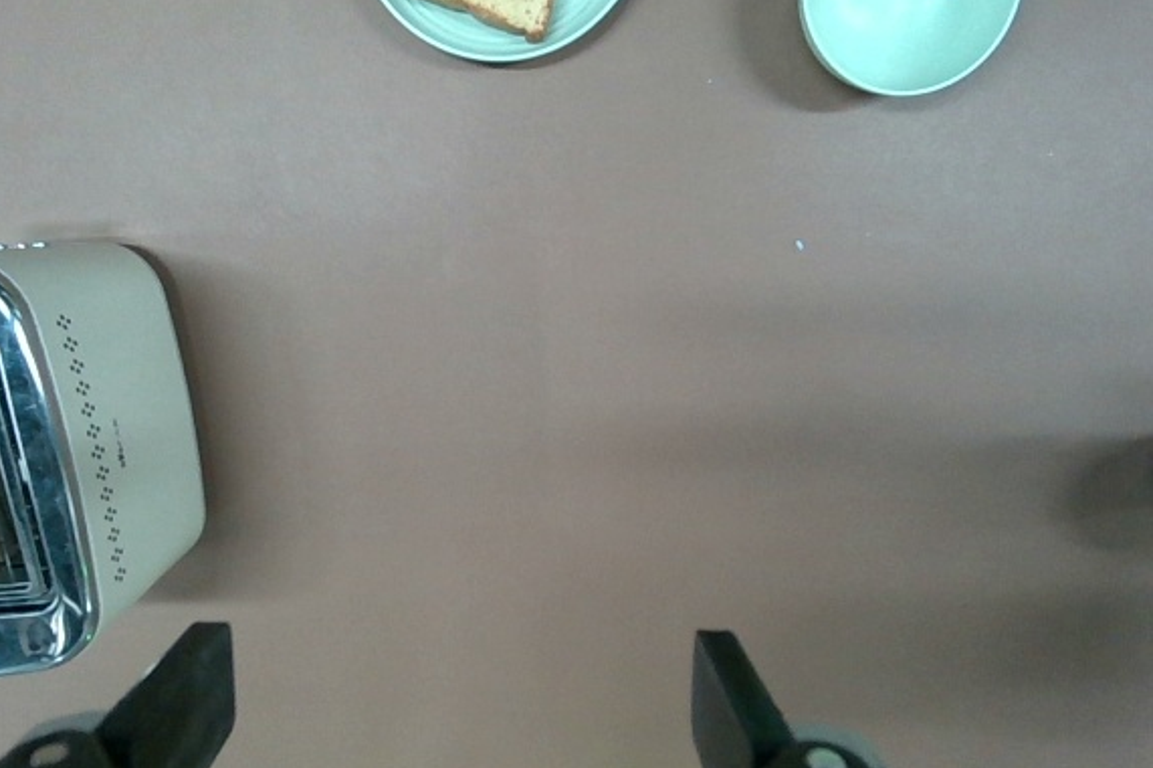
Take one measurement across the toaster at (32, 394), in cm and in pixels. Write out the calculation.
Physical size ≈ 26.0 cm
Edge pixels: (32, 243), (32, 669)
Size in pixels = 669 - 243 = 426 px
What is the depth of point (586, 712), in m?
0.651
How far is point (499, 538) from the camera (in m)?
0.623
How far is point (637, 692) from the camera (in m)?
0.646
